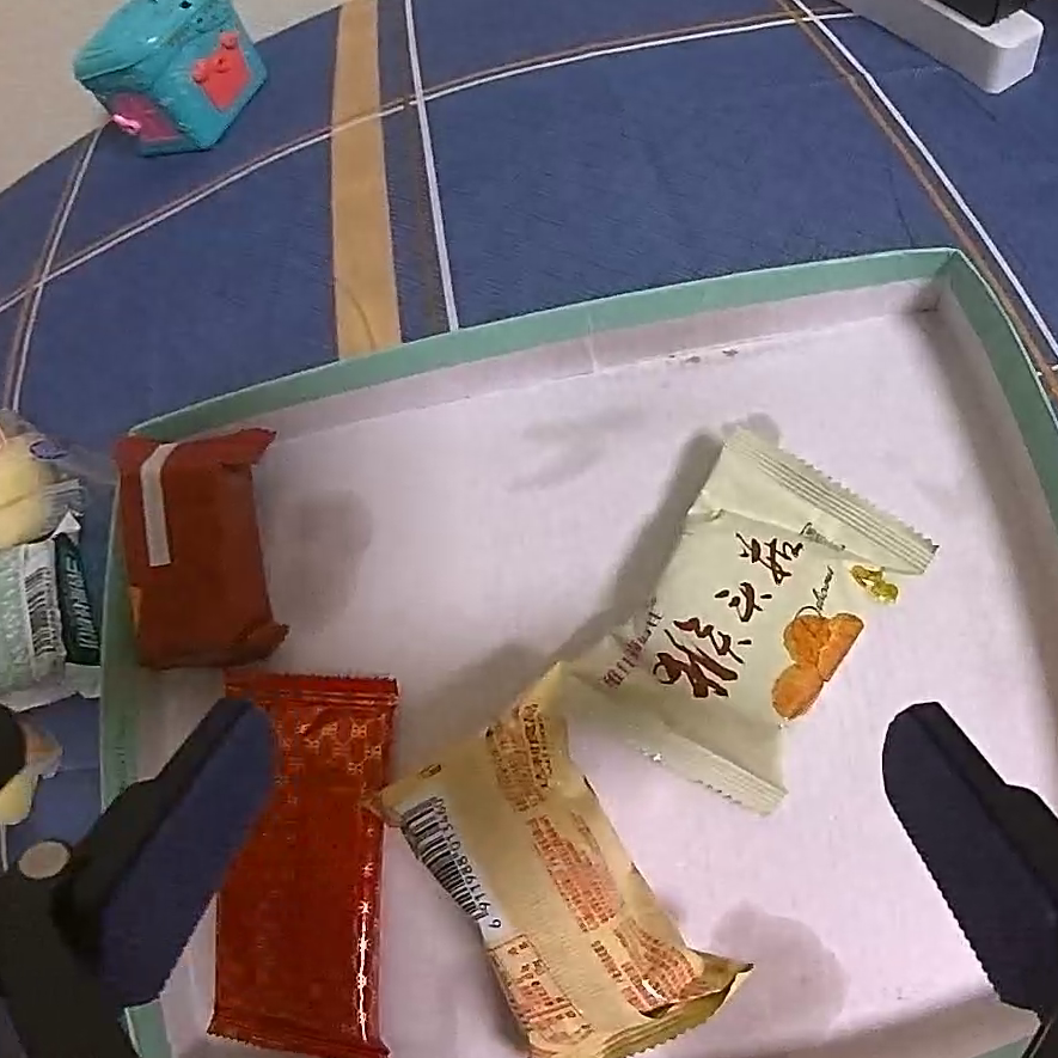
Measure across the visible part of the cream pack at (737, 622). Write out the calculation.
Physical size ~ 5.2 cm
Endpoints: (660, 573), (832, 682)
Apparent size = sqrt((832 - 660)**2 + (682 - 573)**2) = 204 px
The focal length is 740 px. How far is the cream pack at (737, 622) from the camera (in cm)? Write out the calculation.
Depth = focal length * physical size / apparent size = 740 * 5.2 / 204 = 18.9 cm
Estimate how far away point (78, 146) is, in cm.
38.9
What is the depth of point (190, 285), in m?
0.292
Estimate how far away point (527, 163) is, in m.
0.282
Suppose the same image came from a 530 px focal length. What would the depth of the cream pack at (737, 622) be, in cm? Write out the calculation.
Depth = focal length * physical size / apparent size = 530 * 5.2 / 204 = 13.5 cm
